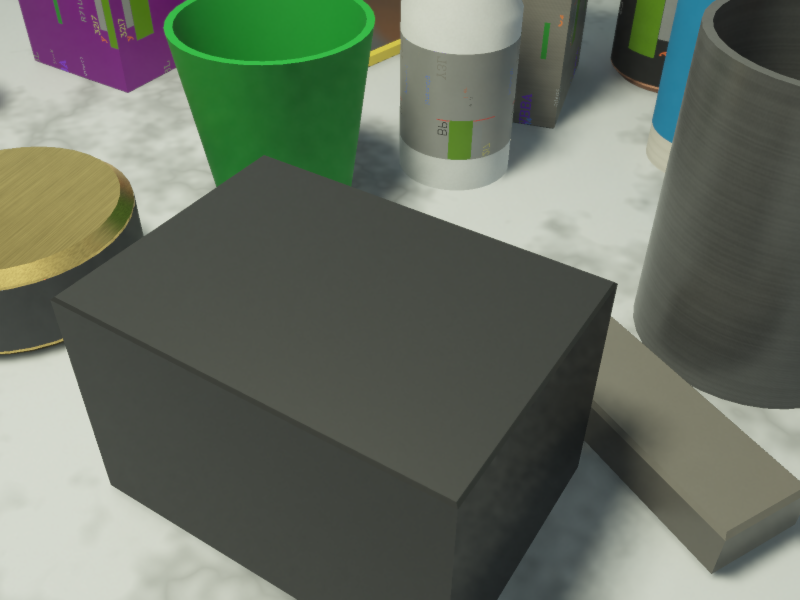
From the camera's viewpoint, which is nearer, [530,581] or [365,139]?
[530,581]

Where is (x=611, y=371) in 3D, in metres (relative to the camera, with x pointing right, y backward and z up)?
(0.064, -0.263, -0.022)

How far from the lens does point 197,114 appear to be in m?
0.32

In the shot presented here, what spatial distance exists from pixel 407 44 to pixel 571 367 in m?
0.19

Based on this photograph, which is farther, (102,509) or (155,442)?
(102,509)

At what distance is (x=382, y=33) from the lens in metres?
0.48

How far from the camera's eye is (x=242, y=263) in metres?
0.21

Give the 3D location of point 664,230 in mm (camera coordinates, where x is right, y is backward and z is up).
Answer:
(83, -273, 22)

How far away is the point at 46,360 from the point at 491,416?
0.18 metres

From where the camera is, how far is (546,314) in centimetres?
20.2

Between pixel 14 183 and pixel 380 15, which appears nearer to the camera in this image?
pixel 14 183

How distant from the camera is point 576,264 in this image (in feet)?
1.09

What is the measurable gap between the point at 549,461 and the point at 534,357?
0.129ft

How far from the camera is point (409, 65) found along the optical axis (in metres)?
0.35

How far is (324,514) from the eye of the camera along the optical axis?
0.19 meters

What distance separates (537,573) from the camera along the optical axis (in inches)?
9.05

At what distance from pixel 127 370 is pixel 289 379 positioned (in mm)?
44

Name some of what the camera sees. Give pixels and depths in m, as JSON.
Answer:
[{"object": "block", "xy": [686, 456], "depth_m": 0.238}]
